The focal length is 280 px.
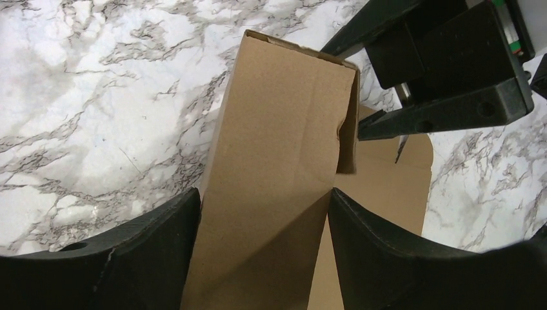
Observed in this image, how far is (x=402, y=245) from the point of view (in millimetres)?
73

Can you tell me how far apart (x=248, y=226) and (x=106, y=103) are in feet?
0.75

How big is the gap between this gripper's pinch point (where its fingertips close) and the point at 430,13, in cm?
14.7

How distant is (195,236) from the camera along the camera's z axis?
13.7 cm

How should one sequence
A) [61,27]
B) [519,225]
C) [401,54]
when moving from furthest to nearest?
[519,225] > [61,27] > [401,54]

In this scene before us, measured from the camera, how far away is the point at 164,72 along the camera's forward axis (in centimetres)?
29.1

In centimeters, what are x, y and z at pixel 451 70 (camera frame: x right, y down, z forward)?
(10.3, -5.2, 16.4)

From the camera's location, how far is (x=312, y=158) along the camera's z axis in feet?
0.45

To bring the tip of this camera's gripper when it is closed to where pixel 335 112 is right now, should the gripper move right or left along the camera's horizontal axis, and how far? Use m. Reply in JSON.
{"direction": "right", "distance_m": 0.037}

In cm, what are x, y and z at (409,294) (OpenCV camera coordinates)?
(2.9, 2.9, 6.0)

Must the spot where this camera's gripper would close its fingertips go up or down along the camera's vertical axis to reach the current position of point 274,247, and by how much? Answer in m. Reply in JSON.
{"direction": "down", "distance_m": 0.023}

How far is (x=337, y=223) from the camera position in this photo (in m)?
0.12

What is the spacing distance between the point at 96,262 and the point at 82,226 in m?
0.25

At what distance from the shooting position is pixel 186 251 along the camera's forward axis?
0.409 feet

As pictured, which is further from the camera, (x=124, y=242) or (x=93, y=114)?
(x=93, y=114)

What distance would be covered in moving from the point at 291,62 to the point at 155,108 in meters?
0.20

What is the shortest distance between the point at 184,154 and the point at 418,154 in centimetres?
30.9

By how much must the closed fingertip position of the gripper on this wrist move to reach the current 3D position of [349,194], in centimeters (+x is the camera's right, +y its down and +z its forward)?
(9.9, 2.6, 20.1)

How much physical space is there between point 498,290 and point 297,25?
1.150 feet

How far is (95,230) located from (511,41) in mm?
344

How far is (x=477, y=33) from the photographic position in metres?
0.14

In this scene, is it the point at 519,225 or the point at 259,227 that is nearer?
the point at 259,227

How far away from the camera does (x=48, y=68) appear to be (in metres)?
0.26

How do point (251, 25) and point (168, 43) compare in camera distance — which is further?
point (251, 25)

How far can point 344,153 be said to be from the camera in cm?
14.9

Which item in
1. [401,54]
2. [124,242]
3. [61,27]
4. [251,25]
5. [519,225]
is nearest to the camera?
[124,242]

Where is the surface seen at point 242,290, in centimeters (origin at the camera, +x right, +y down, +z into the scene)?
(-1.6, 6.1, 12.9)
